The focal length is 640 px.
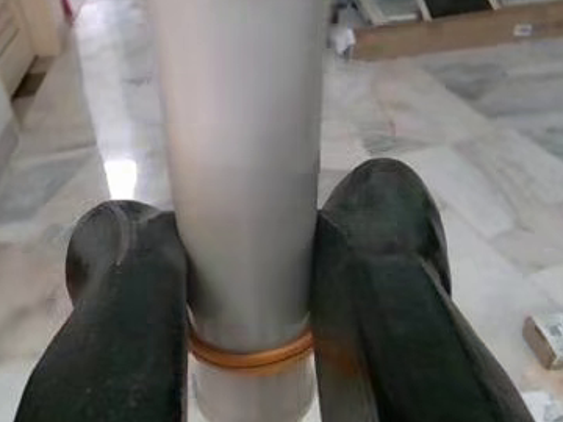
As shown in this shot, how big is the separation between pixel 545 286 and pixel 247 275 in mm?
1192

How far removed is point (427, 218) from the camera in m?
0.11

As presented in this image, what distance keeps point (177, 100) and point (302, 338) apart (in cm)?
4.4

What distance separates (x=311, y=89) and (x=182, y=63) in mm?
18

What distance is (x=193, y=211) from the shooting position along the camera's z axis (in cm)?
8.6

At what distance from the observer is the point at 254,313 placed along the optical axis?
3.62 inches

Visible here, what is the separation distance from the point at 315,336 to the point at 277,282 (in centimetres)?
1.1

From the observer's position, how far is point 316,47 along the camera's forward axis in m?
0.08

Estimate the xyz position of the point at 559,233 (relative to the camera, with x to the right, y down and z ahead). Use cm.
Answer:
(52.7, 4.3, 129.8)

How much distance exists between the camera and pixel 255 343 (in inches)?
3.73

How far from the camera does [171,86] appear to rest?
0.08m

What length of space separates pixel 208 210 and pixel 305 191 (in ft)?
0.05

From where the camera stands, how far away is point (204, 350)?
96mm

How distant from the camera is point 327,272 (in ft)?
0.30

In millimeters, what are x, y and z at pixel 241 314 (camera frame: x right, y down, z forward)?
(-6, 15, 92)

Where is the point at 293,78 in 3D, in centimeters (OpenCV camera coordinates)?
(0.1, -1.6, 7.6)

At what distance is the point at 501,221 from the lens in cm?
134.3
